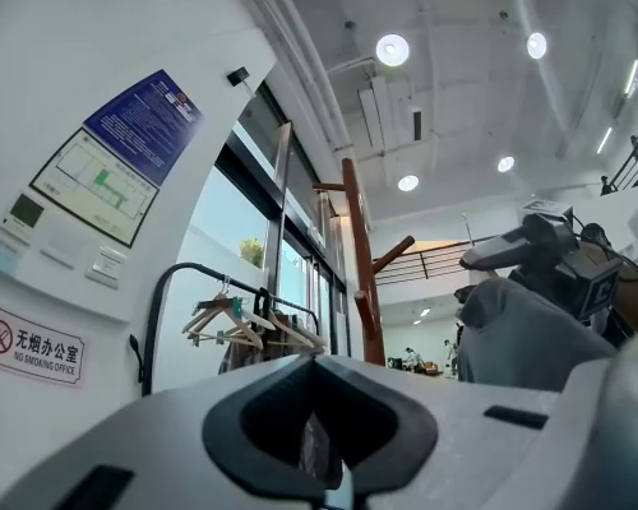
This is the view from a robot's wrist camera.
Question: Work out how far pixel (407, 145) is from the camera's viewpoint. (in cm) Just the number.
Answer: 389

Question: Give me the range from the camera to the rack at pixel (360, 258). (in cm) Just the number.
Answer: 34

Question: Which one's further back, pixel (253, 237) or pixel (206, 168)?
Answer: pixel (253, 237)

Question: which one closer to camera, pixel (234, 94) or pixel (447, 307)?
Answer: pixel (234, 94)

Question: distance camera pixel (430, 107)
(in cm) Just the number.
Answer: 301

